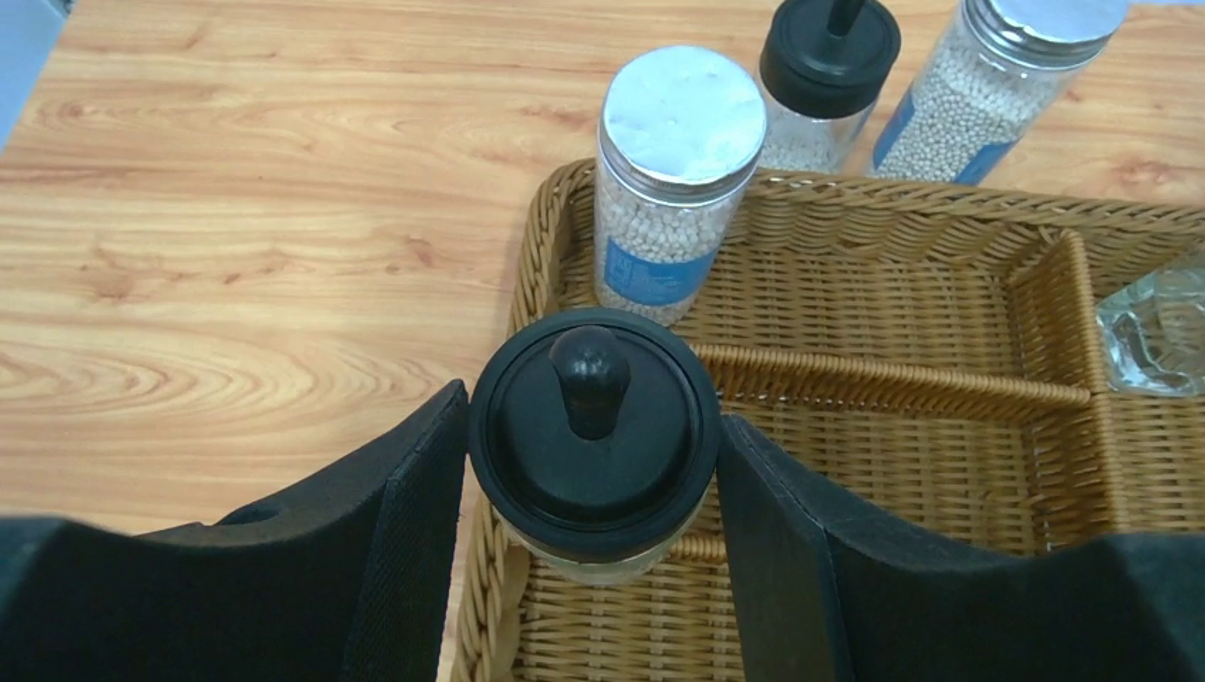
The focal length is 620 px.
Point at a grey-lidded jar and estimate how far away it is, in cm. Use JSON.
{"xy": [596, 405], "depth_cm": 10.9}
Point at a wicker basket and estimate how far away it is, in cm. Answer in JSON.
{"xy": [888, 326], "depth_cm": 34.5}
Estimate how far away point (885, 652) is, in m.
0.061
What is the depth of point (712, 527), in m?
0.306
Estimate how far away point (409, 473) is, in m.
0.097
